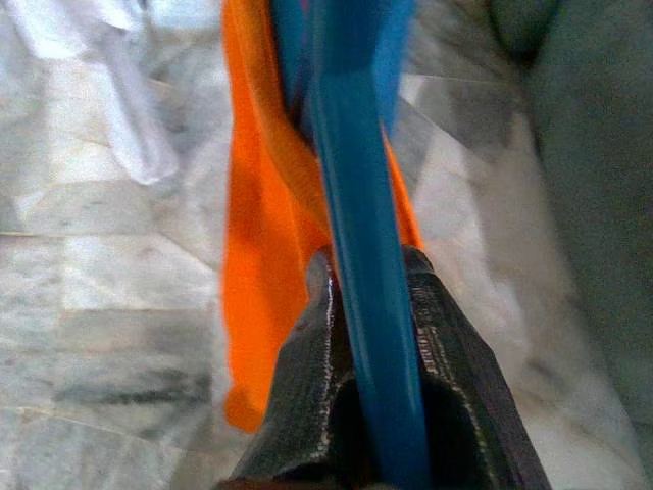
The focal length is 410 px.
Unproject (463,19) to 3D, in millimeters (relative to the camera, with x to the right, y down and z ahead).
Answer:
(361, -582, 1078)

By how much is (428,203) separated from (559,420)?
0.48 meters

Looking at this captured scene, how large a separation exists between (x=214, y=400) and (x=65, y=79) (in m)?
0.81

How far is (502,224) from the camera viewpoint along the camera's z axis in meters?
0.86

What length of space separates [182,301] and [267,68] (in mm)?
712

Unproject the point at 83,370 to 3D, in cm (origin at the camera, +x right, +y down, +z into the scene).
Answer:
(-41.4, 21.9, 69.4)

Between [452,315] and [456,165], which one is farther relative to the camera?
[456,165]

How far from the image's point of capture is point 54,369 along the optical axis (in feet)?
2.27

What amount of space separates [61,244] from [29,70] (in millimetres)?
467

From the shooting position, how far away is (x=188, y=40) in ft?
3.29

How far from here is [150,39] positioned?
99.8 centimetres

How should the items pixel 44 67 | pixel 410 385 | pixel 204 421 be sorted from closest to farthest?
1. pixel 410 385
2. pixel 204 421
3. pixel 44 67

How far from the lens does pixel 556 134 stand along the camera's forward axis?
798mm

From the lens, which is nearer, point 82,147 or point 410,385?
point 410,385

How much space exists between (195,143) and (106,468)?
0.62 metres

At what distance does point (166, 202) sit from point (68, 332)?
0.29 m

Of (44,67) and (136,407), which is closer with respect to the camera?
(136,407)

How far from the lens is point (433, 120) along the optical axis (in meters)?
0.93

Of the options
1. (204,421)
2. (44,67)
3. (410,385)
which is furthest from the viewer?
(44,67)

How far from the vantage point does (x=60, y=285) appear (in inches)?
29.74

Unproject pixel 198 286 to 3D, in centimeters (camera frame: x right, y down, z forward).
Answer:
(-23.8, 8.4, 76.2)

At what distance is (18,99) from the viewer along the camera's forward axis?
3.004ft

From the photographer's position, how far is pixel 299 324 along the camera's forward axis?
0.07m
